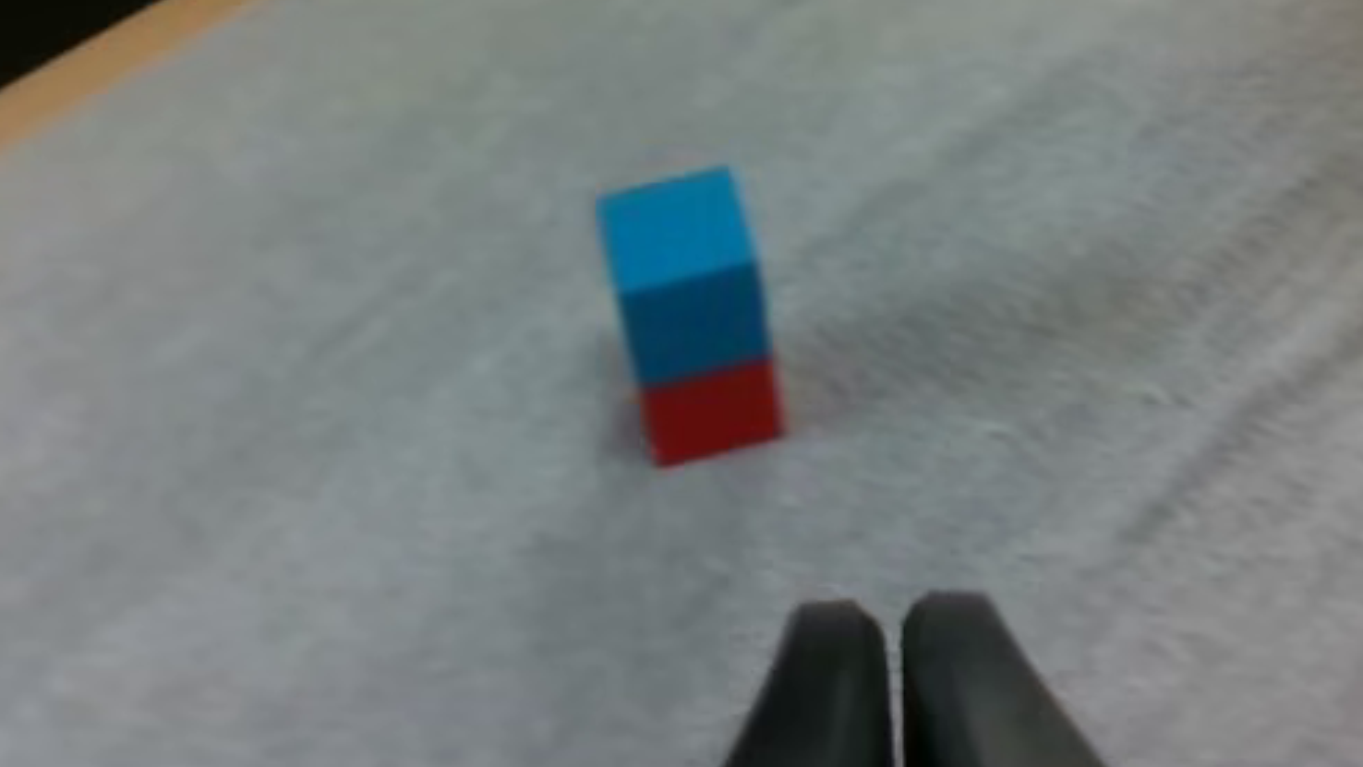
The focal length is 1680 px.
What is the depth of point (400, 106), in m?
0.644
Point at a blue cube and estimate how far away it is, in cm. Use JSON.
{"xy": [677, 239], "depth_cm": 45.4}
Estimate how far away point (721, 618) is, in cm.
45.7
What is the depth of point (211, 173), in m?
0.630
